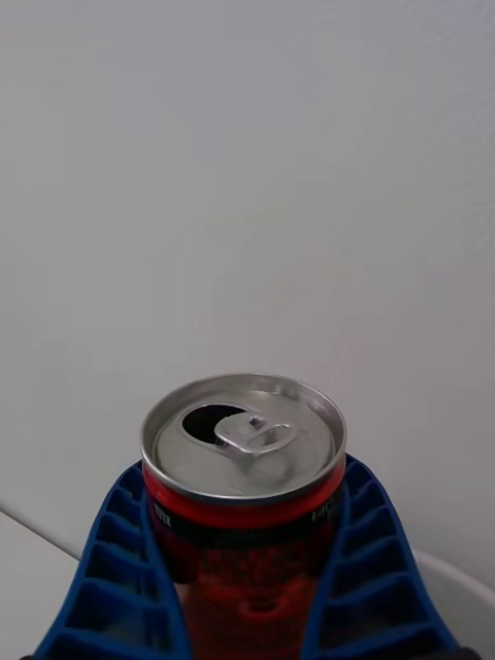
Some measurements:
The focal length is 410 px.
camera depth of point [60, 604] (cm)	42
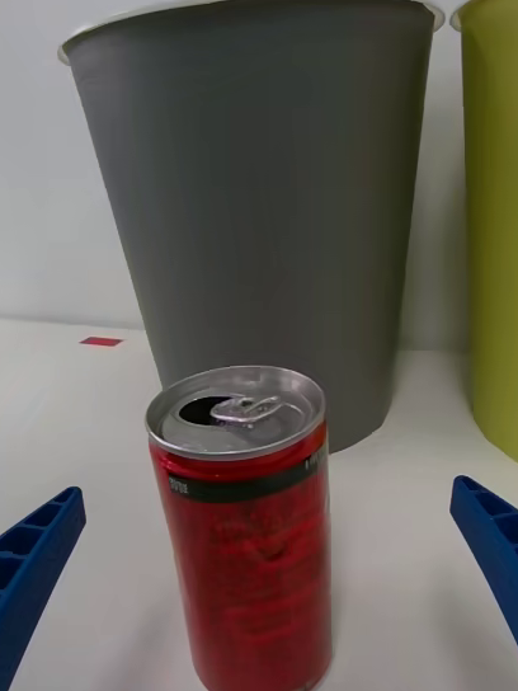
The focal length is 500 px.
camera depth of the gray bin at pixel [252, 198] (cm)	23
